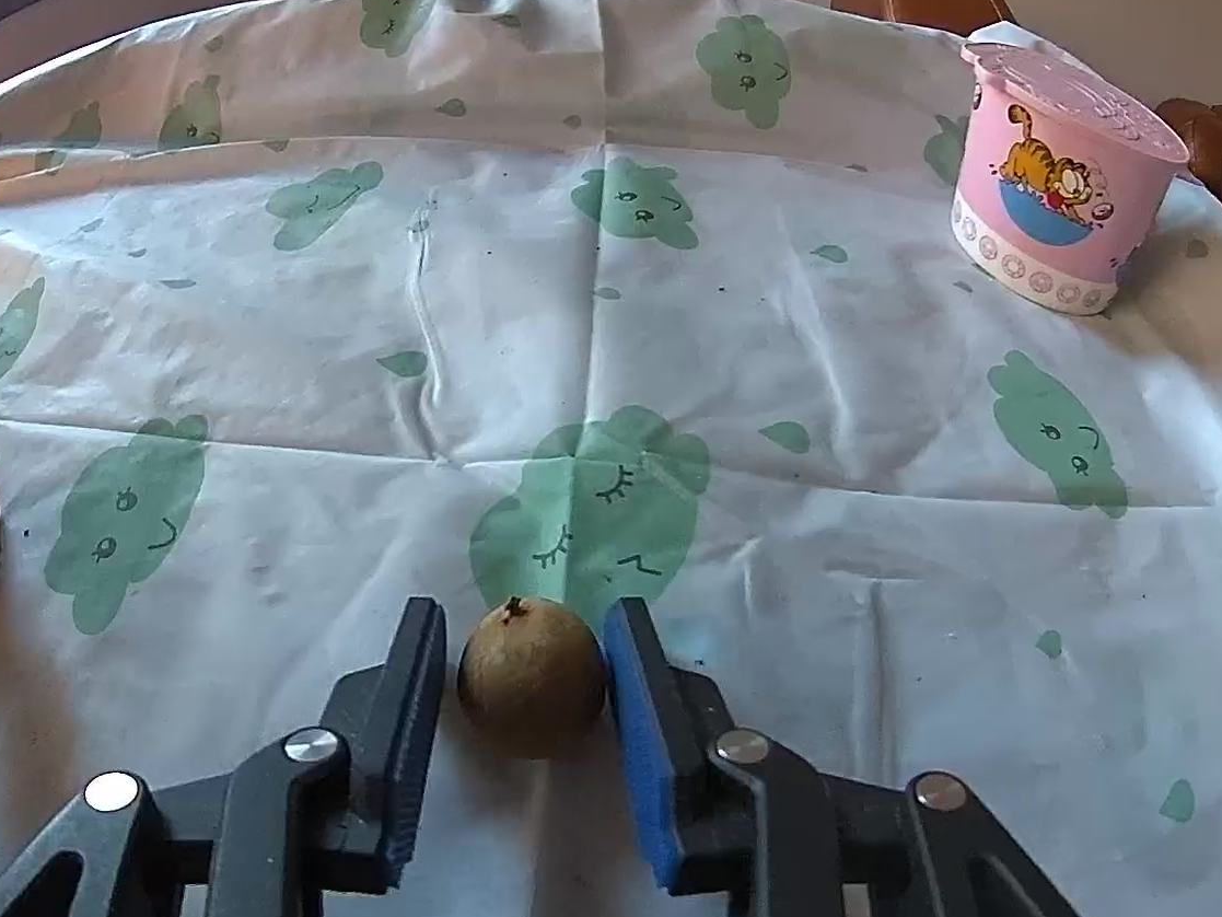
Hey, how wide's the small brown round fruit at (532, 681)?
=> Approximately 25 mm.
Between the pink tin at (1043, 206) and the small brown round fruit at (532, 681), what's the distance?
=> Approximately 237 mm.
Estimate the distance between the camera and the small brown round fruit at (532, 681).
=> Approximately 102 mm.
